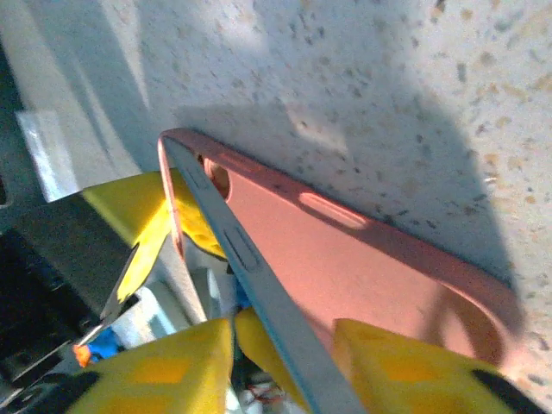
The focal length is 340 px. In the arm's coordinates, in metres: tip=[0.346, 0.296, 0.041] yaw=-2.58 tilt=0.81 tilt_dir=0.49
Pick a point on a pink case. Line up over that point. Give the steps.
Pink case: pixel (362, 276)
Going straight down, the gripper lands at: (339, 295)
Gap right in the picture ~ 0.008 m
Gap up in the picture ~ 0.013 m
Picture right, in the arm's axes = (cos(yaw), sin(yaw)) = (cos(-2.58), sin(-2.58)) = (-0.846, -0.533)
Picture up, in the arm's axes = (-sin(yaw), cos(yaw)) = (0.533, -0.846)
Move = gap right * picture right + gap up * picture up = 0.008 * (-0.846, -0.533) + 0.013 * (0.533, -0.846) = (0.000, -0.015) m
Target = tip + move = (0.346, 0.296) + (0.000, -0.015) = (0.346, 0.281) m
Distance to move = sqrt(0.000**2 + (-0.015)**2) = 0.015 m
Lined up to begin with (within 0.02 m)? 0.015 < 0.02, so yes
